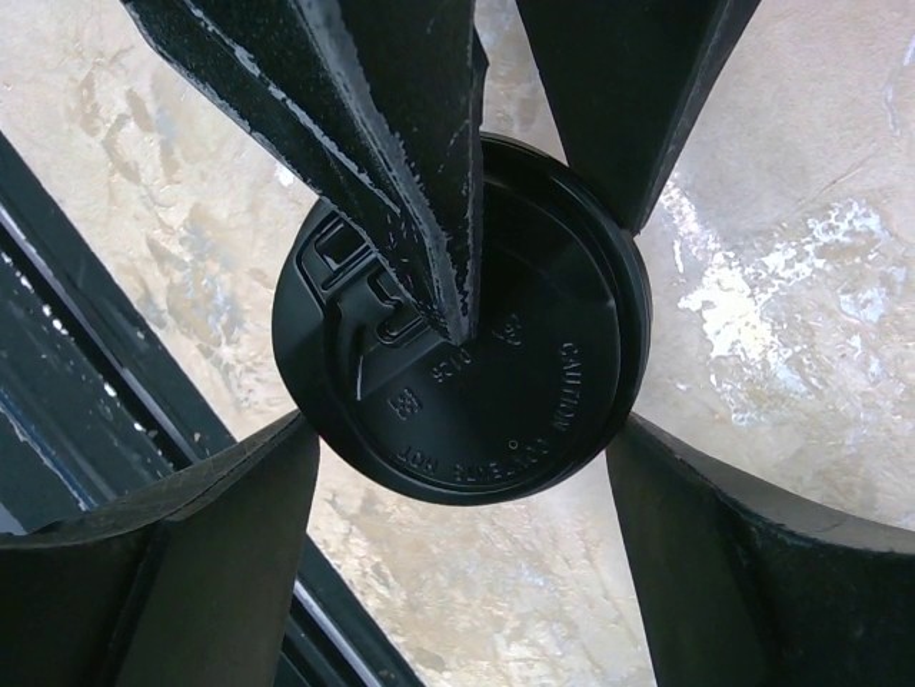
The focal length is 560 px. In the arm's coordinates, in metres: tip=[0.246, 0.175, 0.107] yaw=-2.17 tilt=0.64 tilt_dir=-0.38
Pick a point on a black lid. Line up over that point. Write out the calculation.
Black lid: at (488, 387)
Spot straight below the gripper: (463, 419)
Offset right in the image ≈ 0.009 m
Offset up in the image ≈ 0.017 m
Image right, in the arm's axes = (cos(yaw), sin(yaw)) = (cos(-2.17), sin(-2.17)) = (-0.564, -0.826)
Image up, in the arm's axes = (-sin(yaw), cos(yaw)) = (0.826, -0.564)
Move = offset right · image right + offset up · image up = 0.009 · (-0.564, -0.826) + 0.017 · (0.826, -0.564) = (0.009, -0.017) m
New position = tip + move = (0.246, 0.175) + (0.009, -0.017) = (0.255, 0.158) m
Length of the move = √(0.009² + (-0.017)²) = 0.019 m
Lined up before the move (within 0.02 m)? 0.019 < 0.02, so yes
